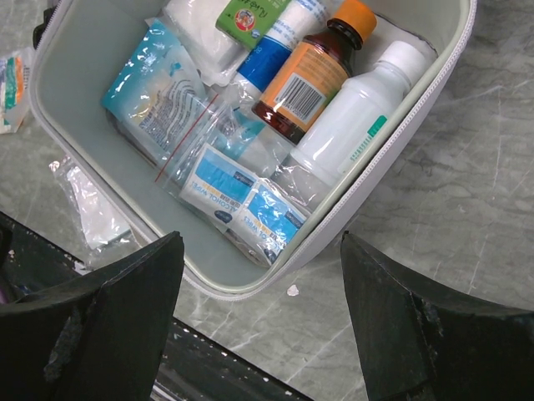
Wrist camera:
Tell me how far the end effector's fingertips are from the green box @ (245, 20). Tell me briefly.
The green box @ (245, 20) sits 0.179 metres from the gripper's fingertips.
